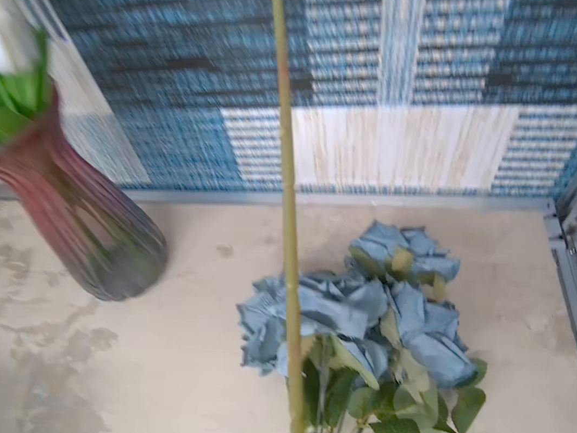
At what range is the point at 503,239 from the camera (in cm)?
40.8

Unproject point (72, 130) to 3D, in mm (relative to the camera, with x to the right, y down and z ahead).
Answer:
(-285, -103, 507)

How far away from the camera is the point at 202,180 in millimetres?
537

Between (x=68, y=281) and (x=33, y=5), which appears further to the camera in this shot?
(x=68, y=281)

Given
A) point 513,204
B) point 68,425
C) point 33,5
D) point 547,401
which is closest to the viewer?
point 547,401

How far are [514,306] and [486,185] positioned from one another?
156 mm

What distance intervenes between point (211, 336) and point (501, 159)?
0.378 m

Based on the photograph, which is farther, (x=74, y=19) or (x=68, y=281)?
(x=68, y=281)

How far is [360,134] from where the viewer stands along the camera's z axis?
1.432 feet

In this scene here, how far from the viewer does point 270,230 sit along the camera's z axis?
46.2 centimetres

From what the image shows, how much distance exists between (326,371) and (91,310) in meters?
0.300

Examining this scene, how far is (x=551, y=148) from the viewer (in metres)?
0.406

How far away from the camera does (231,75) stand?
411 mm

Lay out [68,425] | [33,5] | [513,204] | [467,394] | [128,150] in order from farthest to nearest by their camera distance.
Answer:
[128,150]
[513,204]
[33,5]
[68,425]
[467,394]

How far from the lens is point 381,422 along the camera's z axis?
0.798 ft

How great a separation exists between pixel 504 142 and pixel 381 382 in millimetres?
290

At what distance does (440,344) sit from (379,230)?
9.9 cm

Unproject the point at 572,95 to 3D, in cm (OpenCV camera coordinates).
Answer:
(27.5, -10.8, 36.1)

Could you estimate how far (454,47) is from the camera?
350mm

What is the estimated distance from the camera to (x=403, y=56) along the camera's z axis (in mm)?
365

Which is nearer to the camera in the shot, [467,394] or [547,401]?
[467,394]

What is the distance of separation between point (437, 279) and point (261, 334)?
15.3 cm

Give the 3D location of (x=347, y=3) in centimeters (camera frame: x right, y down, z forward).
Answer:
(5.2, -17.3, 34.0)
